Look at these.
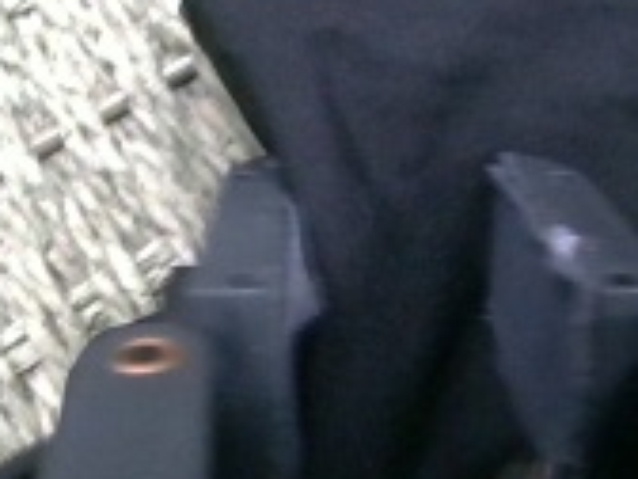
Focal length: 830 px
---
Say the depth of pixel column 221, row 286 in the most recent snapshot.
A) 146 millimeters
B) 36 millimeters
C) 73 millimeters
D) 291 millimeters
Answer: C
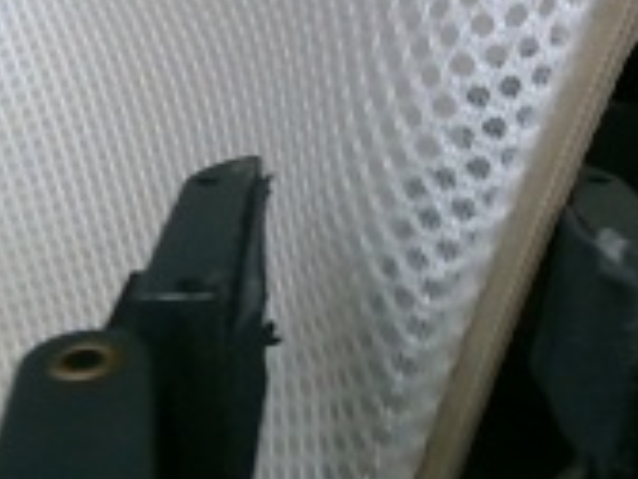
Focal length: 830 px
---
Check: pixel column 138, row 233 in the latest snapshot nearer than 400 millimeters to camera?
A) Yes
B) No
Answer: A
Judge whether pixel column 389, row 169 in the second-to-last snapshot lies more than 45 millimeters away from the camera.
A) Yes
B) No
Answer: A
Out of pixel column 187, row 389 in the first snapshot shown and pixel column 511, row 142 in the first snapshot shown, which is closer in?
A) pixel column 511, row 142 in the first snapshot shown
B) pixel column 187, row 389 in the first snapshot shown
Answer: B
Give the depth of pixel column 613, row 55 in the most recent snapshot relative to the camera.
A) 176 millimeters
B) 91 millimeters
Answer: B
